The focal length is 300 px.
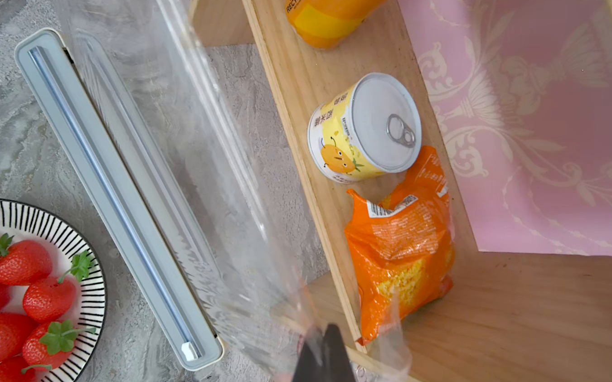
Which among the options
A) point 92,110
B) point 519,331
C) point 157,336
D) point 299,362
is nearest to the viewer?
point 299,362

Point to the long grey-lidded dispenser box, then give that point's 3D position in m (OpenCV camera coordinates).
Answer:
(110, 184), at (-0.203, -0.008, 0.328)

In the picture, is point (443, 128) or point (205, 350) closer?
point (205, 350)

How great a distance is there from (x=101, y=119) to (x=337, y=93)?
25.0 centimetres

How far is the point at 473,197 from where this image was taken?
16.84 inches

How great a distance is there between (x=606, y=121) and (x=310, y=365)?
37.8cm

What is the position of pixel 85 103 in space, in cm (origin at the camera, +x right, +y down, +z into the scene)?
(-23.1, -8.7, 32.7)

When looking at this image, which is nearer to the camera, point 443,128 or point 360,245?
point 360,245

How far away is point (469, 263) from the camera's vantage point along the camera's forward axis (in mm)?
347

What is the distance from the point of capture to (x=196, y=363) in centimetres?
37.2

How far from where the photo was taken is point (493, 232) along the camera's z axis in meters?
0.425

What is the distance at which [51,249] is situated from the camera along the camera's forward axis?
33.1 centimetres

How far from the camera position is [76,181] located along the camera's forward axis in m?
0.360

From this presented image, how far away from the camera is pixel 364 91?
8.77 inches

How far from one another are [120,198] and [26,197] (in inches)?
4.01

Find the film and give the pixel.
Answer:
(167, 90)

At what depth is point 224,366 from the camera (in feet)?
1.366

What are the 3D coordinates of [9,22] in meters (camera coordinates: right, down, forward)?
(-0.329, -0.176, 0.343)

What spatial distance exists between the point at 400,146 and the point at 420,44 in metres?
0.245
